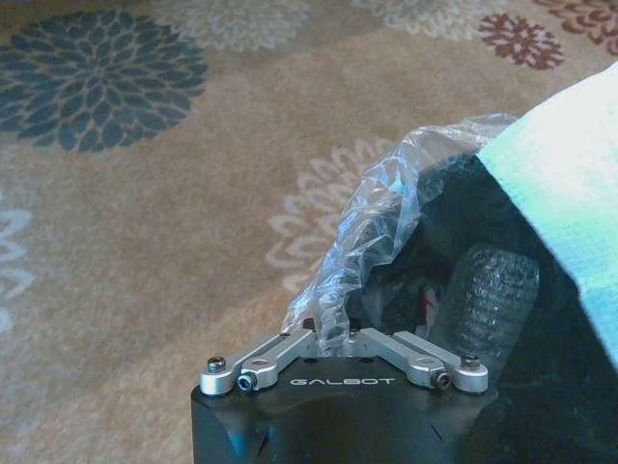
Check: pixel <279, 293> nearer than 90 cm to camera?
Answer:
Yes
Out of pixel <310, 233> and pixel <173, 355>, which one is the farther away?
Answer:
Pixel <310, 233>
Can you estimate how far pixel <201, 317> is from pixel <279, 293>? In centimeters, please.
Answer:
10.6 cm
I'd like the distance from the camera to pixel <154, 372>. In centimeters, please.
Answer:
44.9 cm
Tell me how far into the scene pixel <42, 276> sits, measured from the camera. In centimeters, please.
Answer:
48.8 cm
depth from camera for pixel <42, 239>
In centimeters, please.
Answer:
51.2 cm
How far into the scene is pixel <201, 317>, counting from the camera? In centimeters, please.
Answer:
48.9 cm
